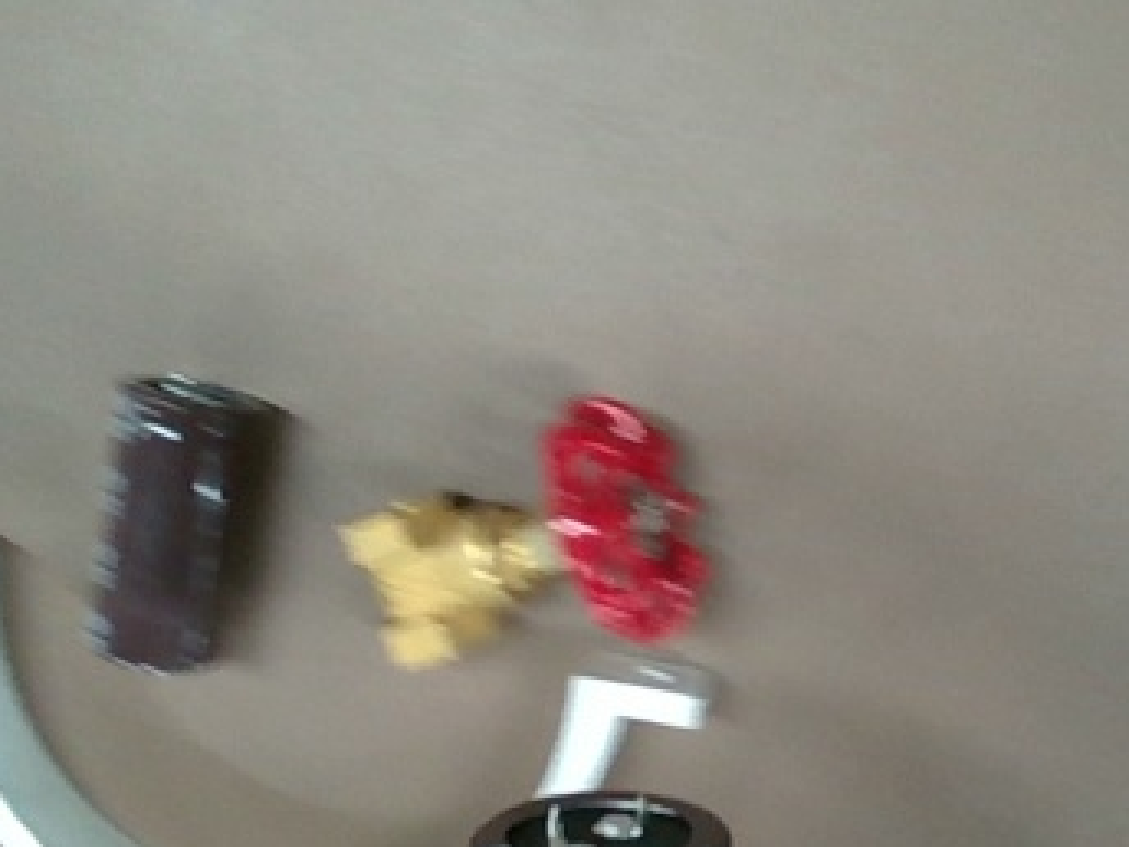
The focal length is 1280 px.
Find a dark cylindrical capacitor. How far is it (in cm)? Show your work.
Position in the image: (191, 441)
Opposite edges: (139, 664), (201, 382)
Apparent span = sqrt((201 - 139)**2 + (664 - 382)**2) = 289 px
Physical span ~ 6.4 cm
Depth = focal length * physical span / apparent span = 1280 * 6.4 / 289 = 28.3 cm
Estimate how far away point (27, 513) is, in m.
0.302
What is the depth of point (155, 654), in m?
0.281
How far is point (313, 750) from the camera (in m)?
0.311
